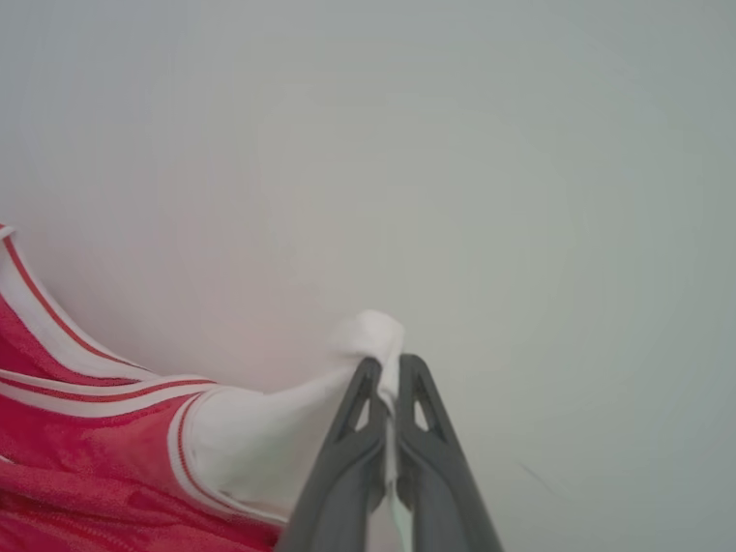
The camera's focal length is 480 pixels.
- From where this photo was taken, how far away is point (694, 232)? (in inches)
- about 6.5 in
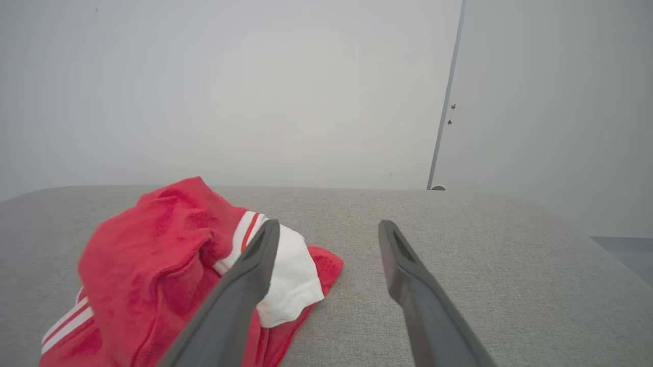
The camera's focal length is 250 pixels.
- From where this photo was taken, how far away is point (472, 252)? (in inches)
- about 11.8 in
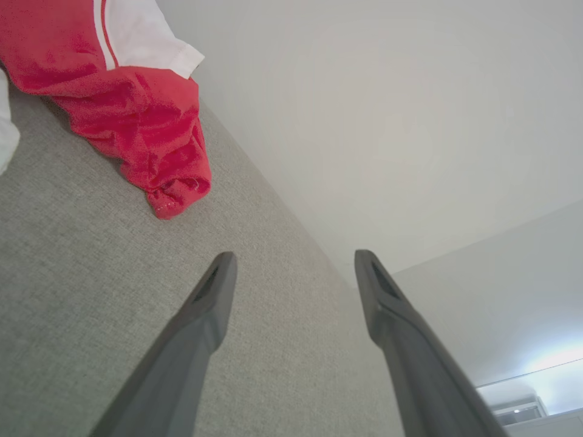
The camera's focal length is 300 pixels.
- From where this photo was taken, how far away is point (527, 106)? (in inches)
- about 20.5 in
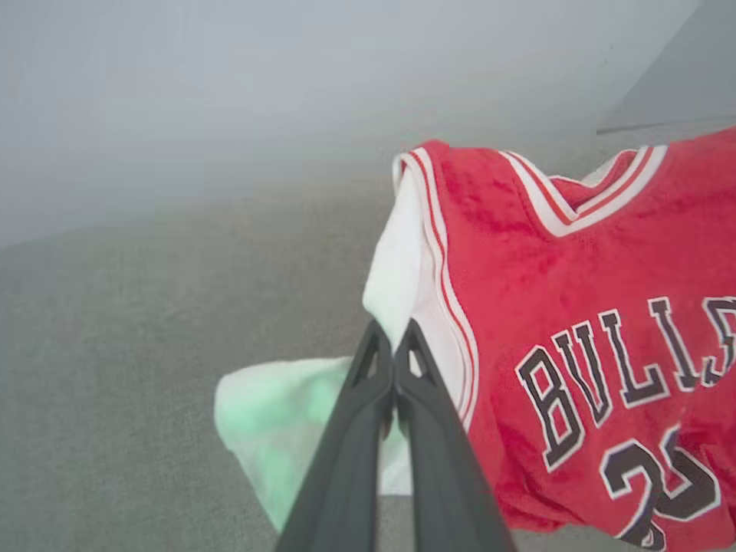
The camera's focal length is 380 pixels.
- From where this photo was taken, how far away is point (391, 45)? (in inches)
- about 14.8 in
